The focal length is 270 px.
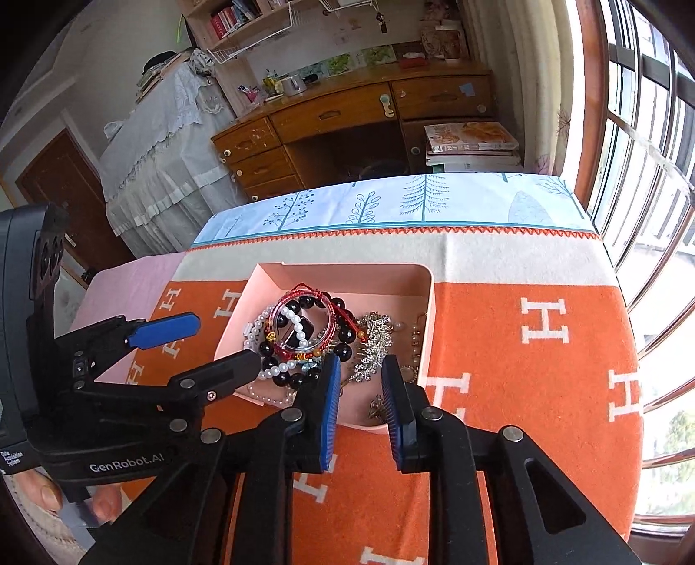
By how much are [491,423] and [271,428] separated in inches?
6.28

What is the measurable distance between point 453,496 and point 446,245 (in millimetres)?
248

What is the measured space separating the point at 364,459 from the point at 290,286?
0.187 m

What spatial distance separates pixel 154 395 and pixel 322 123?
3.412 feet

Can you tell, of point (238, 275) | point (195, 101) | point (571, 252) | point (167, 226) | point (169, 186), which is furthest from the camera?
point (167, 226)

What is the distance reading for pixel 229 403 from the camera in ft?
0.760

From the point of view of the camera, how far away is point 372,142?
1089mm

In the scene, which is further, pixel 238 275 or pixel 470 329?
pixel 238 275

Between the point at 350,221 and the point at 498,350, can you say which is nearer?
the point at 498,350

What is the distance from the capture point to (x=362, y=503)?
0.501 feet

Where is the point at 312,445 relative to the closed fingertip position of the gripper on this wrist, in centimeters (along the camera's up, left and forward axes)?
(-0.8, 1.5, -5.9)

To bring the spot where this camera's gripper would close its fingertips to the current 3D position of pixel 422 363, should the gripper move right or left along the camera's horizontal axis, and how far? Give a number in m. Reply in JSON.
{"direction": "right", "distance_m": 0.038}

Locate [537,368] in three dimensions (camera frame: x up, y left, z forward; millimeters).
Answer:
(-54, -140, 168)

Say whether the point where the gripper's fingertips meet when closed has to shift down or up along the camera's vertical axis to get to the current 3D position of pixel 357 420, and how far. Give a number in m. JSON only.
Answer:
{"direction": "down", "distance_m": 0.057}

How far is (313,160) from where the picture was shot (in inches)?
43.83

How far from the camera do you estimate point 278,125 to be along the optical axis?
0.869 m

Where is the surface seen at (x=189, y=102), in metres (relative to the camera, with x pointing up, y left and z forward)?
(0.962, 0.829, 0.831)

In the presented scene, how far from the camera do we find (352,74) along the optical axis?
2.834 feet

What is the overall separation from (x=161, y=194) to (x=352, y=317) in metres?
1.560

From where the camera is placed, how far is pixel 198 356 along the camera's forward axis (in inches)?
11.04

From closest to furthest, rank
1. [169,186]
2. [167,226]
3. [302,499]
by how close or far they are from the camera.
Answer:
[302,499] < [169,186] < [167,226]

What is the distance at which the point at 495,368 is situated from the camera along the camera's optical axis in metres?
0.181

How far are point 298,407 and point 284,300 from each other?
0.502 feet

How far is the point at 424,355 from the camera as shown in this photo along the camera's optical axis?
0.160 meters

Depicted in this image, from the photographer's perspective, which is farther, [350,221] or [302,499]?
[350,221]

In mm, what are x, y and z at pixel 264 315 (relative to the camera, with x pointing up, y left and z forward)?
(-16, 89, 242)

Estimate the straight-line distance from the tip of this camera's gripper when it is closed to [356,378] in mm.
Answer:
75
